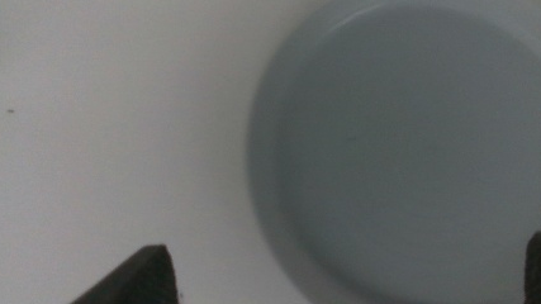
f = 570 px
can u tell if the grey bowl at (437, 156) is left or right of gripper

Right

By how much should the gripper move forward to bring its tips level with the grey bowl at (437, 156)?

16.9 centimetres

